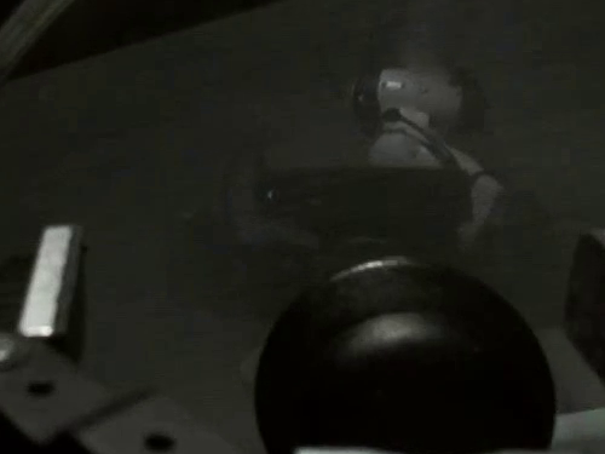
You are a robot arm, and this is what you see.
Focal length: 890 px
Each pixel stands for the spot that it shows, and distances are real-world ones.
Measured point to point, the point at [90, 173] and the point at [418, 21] are 91 millimetres apart.
In this image, the depth of the point at [559, 173] is roughly 225 millimetres.
The estimated depth of the point at [418, 21] from the camera is 220 millimetres.
The range from the camera to the point at [90, 173] is 226 millimetres.
Measured from the camera, the point at [197, 227] is 228 millimetres away.
The camera depth at the point at [16, 172] is 225 millimetres.
The camera sees the point at [136, 346] at a depth of 232 millimetres.
